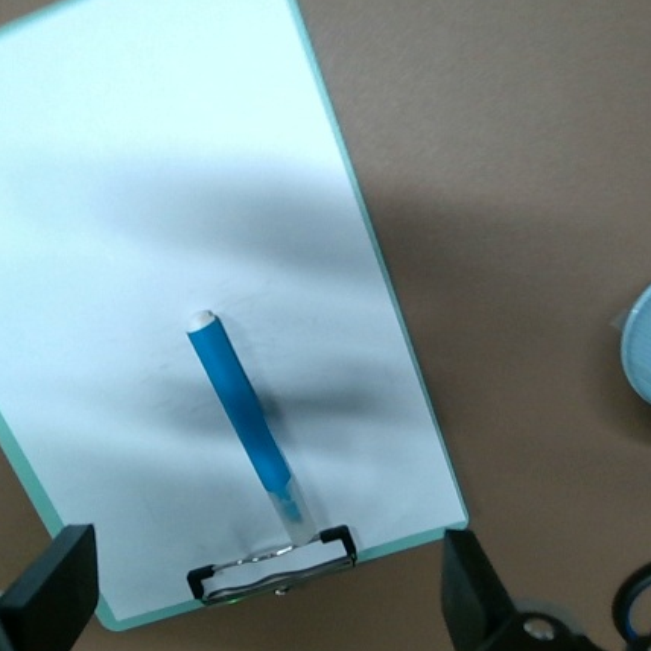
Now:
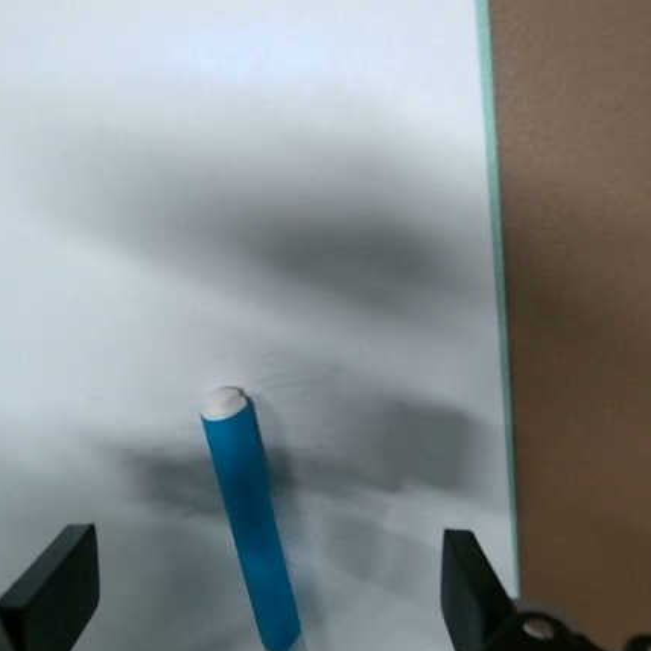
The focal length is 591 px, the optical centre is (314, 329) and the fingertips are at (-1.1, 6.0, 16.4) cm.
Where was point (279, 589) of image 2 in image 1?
[266, 443]
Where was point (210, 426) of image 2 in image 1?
[193, 336]
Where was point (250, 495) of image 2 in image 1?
[232, 381]
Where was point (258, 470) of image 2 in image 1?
[234, 364]
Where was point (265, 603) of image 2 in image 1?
[260, 457]
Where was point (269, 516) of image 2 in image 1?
[248, 393]
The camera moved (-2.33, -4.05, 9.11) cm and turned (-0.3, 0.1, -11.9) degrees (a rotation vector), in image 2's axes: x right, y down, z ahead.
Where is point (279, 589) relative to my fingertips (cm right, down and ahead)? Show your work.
In image 1: (266, 443)
Lens distortion: small
Corrected for the turn = (266, 443) rotated by (0.3, -0.1, 11.9) degrees = (243, 427)
Parallax in y = 427 - 589 = -162 px
Pixels from centre = 427 - 329 = 98 px
Depth = (focal length * move down - pixels from centre * move ahead) / parallax = (591 * (-4.05) - 98 * 9.11) / (-162) = (-2393.55 - 892.78) / (-162) = -3286.33 / (-162) = 20.3 cm
Right of the camera = (x - centre x) * depth / focal length = (279 - 314) * 20.3 / 591 = -1.2 cm
Down from the camera = (y - centre y) * depth / focal length = (589 - 329) * 20.3 / 591 = 8.9 cm
Offset = (right, down, depth) - fingertips = (-1.2, 8.9, 20.3) - (-1.1, 6.0, 16.4) = (-0.1, 2.9, 3.9) cm
Between the fingers? no
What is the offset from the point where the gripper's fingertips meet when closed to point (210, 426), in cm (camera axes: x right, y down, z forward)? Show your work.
In image 1: (193, 336)
Lens distortion: small
Corrected for the turn = (193, 336) rotated by (0.3, -0.1, 11.9) degrees = (193, 308)
Parallax in y = 308 - 426 = -118 px
Pixels from centre = 308 - 329 = -21 px
Depth = (focal length * move down - pixels from centre * move ahead) / parallax = (591 * (-4.05) - (-21) * 9.11) / (-118) = (-2393.55 - (-191.31)) / (-118) = -2202.24 / (-118) = 18.7 cm
Right of the camera = (x - centre x) * depth / focal length = (210 - 314) * 18.7 / 591 = -3.3 cm
Down from the camera = (y - centre y) * depth / focal length = (426 - 329) * 18.7 / 591 = 3.1 cm
Offset = (right, down, depth) - fingertips = (-3.3, 3.1, 18.7) - (-1.1, 6.0, 16.4) = (-2.2, -2.9, 2.3) cm
Between the fingers? no
